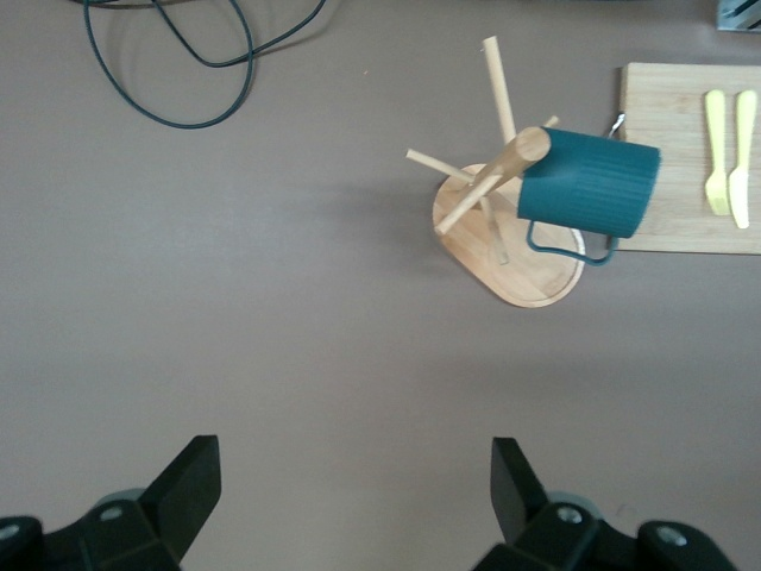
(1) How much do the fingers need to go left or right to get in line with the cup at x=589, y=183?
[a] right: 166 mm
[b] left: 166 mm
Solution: a
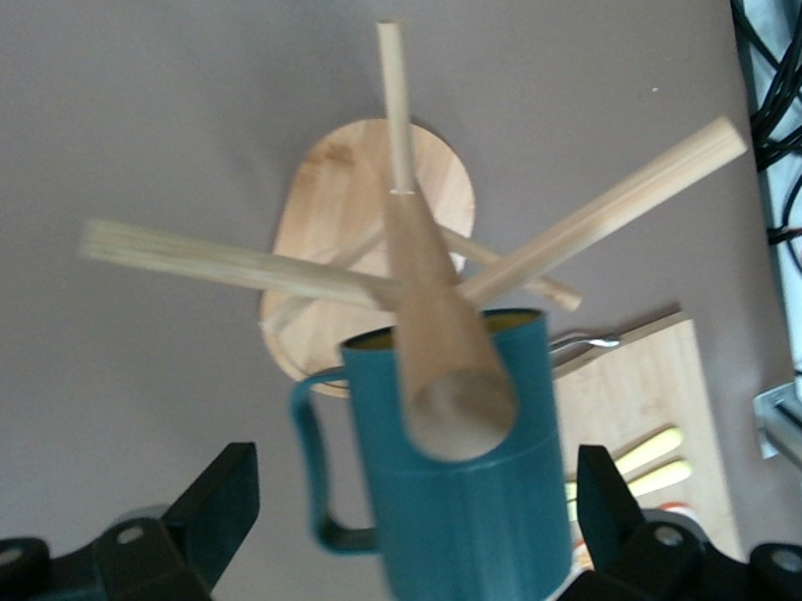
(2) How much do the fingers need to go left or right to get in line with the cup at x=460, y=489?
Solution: right: 13 mm
